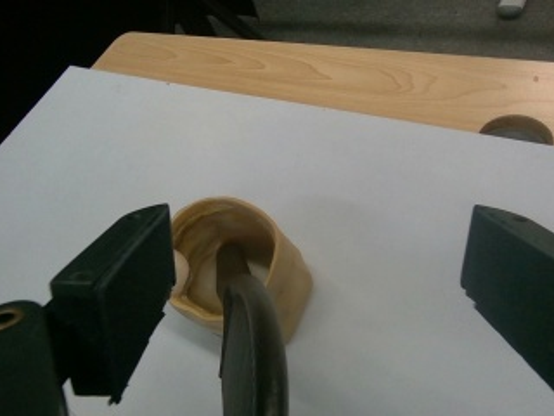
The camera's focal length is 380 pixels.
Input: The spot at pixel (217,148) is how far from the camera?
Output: ~352 millimetres
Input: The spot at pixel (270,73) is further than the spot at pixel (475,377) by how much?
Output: ~213 millimetres
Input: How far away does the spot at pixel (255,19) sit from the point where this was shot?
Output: ~1664 millimetres
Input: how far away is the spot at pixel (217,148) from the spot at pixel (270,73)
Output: ~121 millimetres
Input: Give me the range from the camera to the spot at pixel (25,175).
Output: ~430 millimetres
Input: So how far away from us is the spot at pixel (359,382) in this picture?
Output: ~217 millimetres
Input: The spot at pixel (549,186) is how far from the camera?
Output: ~236 millimetres
